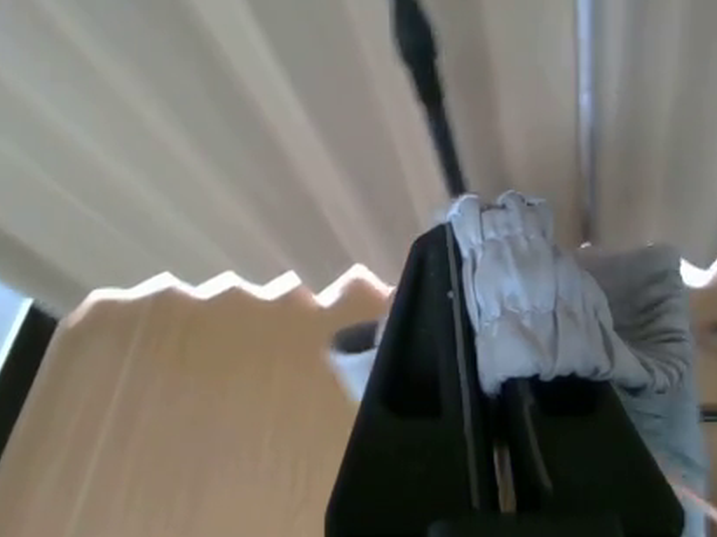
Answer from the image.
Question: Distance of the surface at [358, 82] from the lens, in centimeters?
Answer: 81.6 cm

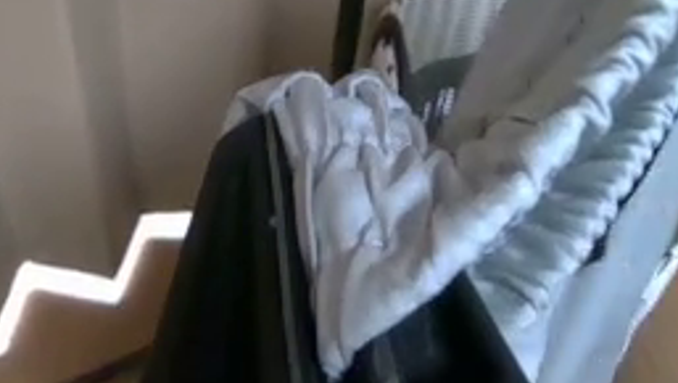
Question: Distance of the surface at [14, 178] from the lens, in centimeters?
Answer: 96.9 cm

